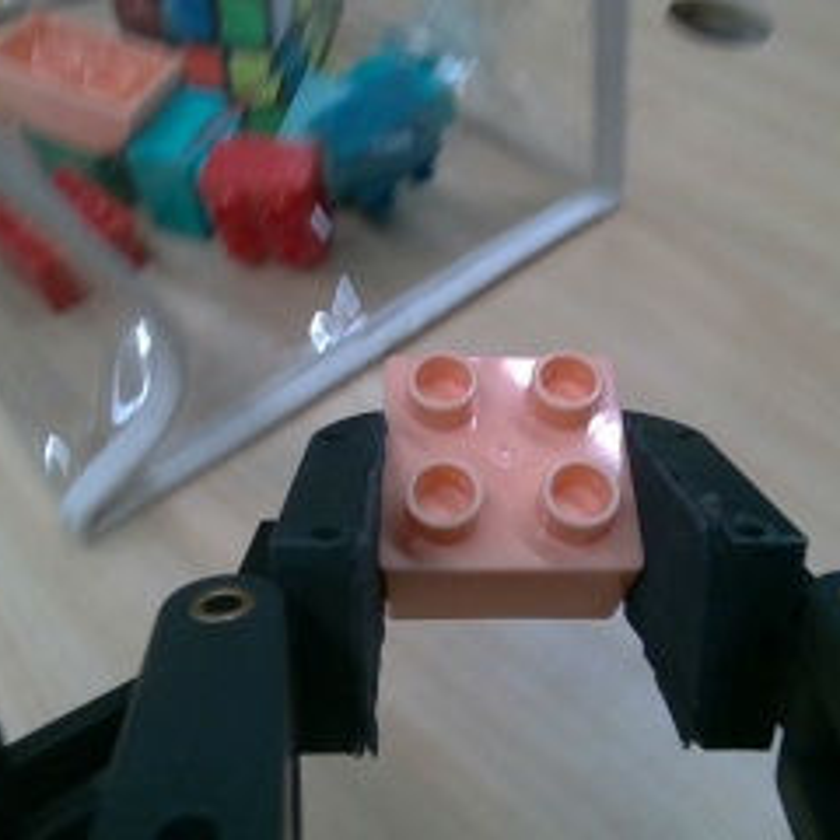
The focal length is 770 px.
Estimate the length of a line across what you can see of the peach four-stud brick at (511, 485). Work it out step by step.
Physical size: about 3.5 cm
Opposite edges: (511, 358), (511, 617)
Apparent size = 617 - 358 = 259 px
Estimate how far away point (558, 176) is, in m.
0.277
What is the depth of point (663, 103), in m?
0.315
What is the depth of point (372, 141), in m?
0.229
